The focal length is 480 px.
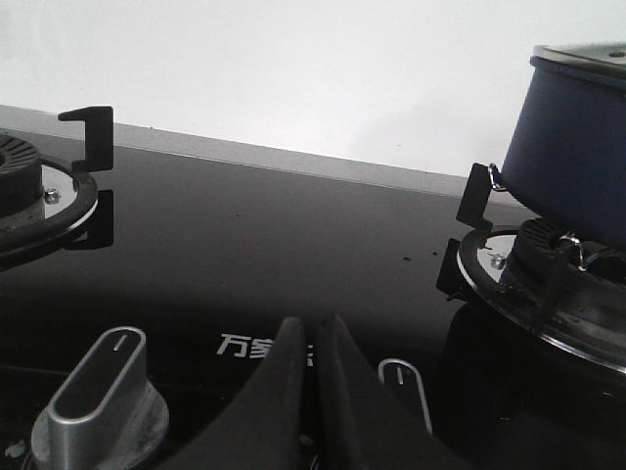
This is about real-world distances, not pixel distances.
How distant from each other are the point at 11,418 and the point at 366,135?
0.442m

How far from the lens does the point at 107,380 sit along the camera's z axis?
0.149 metres

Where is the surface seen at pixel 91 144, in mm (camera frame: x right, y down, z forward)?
(-165, -53, 361)

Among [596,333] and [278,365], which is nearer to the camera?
[278,365]

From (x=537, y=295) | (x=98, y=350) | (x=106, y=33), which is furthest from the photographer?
(x=106, y=33)

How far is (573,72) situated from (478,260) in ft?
0.450

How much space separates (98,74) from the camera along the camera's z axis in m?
0.521

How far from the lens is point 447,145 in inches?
21.87

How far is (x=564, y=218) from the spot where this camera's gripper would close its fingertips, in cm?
20.4

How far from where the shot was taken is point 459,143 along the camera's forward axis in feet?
1.819

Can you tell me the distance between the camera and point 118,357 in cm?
15.8

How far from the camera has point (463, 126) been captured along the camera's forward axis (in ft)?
1.794

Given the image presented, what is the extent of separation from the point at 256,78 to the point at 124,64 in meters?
0.140

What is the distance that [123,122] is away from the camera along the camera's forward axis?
0.543 m

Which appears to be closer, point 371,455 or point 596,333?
point 371,455

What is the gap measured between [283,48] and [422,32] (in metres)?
0.146

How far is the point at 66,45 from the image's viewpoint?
50.8 cm

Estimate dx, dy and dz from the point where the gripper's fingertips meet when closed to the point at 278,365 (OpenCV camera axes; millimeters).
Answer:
(-6, -6, -28)

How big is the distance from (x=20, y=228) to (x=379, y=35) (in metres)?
0.382

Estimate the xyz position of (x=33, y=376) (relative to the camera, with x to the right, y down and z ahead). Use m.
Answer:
(-0.114, 0.065, 0.198)

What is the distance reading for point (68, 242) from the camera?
11.79 inches

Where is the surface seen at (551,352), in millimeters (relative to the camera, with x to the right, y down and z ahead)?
(131, 75, 268)

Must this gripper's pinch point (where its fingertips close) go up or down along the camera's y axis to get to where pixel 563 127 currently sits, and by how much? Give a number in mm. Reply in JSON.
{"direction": "up", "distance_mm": 80}

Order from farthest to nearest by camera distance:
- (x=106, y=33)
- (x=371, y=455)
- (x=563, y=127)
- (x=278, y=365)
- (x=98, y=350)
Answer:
(x=106, y=33)
(x=563, y=127)
(x=98, y=350)
(x=278, y=365)
(x=371, y=455)

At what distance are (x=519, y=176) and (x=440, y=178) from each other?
0.852 feet

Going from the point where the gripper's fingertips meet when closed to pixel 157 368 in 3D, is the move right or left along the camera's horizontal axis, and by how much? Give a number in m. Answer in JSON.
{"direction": "left", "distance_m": 0.067}

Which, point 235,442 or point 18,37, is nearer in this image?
point 235,442
